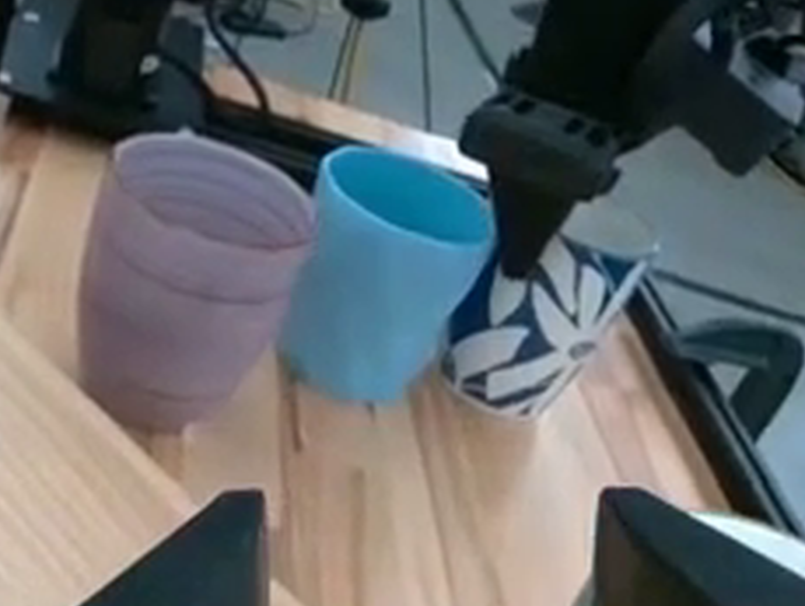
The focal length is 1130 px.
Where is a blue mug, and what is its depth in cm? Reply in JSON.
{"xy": [383, 243], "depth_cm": 50.3}
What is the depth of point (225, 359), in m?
0.46
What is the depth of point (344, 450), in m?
0.52
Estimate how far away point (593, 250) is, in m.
0.54
